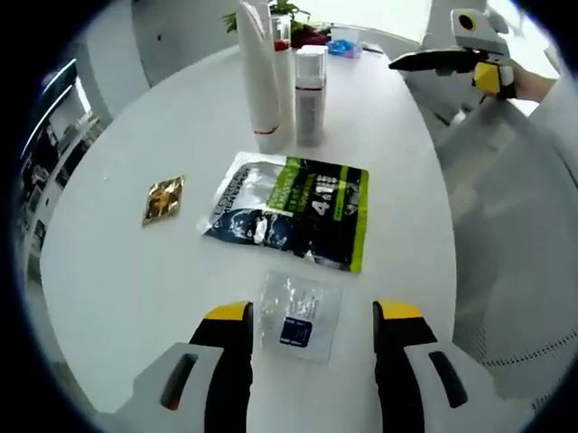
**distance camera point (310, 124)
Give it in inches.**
7.6 inches

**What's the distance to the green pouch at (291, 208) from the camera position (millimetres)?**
176 millimetres

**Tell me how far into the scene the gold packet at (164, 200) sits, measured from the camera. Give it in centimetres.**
18.5 centimetres

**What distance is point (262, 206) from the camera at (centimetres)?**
17.7 centimetres

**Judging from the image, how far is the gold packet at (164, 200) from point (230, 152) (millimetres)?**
105 millimetres

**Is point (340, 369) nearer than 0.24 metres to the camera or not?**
yes

